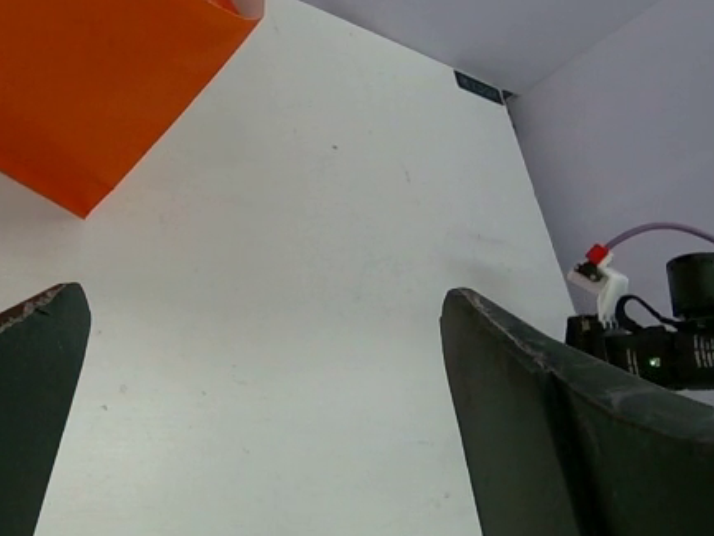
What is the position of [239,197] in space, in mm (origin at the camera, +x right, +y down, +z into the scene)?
(-112, -68, 608)

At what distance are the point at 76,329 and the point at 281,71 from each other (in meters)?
0.626

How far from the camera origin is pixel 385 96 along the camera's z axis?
835 mm

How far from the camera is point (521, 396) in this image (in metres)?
0.103

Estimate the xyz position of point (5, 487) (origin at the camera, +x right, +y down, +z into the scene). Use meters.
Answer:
(-0.059, 0.037, 0.105)

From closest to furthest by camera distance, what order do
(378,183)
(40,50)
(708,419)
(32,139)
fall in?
(708,419)
(40,50)
(32,139)
(378,183)

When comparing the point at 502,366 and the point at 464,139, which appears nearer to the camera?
the point at 502,366

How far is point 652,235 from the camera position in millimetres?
915

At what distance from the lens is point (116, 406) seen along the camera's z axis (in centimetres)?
45.6

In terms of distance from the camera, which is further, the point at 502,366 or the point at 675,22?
the point at 675,22

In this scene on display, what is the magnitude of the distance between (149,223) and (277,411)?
0.191 m

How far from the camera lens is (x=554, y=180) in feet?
3.390

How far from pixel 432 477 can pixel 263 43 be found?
0.493m

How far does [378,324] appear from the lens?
0.665 meters

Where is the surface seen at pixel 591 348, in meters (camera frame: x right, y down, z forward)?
(0.223, 0.076, 0.653)

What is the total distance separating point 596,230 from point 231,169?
1.936 feet

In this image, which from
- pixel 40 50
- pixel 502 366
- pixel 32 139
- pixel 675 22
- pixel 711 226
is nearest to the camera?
pixel 502 366

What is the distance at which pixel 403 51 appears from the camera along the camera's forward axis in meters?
0.912

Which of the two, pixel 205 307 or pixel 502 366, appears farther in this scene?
pixel 205 307

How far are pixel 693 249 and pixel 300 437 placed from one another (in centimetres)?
60.0

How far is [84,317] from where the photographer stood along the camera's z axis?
144mm

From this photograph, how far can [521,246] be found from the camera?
35.68 inches

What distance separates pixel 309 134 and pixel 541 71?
514 mm
